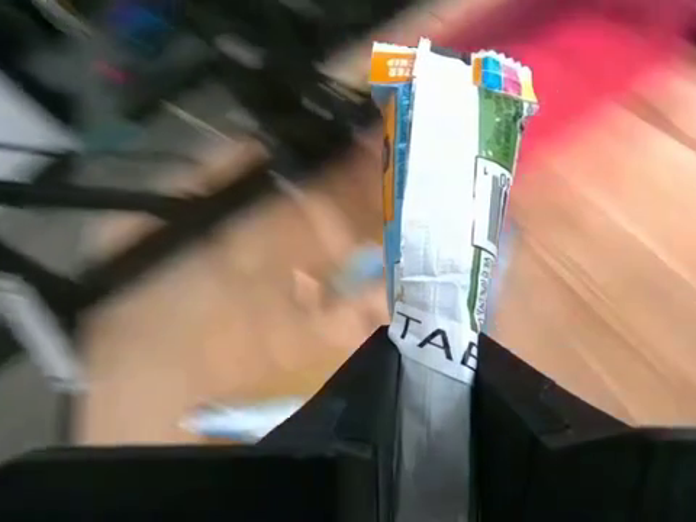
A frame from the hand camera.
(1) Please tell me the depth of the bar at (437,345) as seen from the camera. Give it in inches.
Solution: 3.3 inches.
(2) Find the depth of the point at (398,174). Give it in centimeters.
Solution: 9.5 centimeters.
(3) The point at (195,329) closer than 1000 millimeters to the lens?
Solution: Yes.
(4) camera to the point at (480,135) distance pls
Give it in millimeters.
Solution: 96 millimeters.
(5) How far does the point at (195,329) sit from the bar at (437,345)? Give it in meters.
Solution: 0.464 meters.
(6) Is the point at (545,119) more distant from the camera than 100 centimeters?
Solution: No.
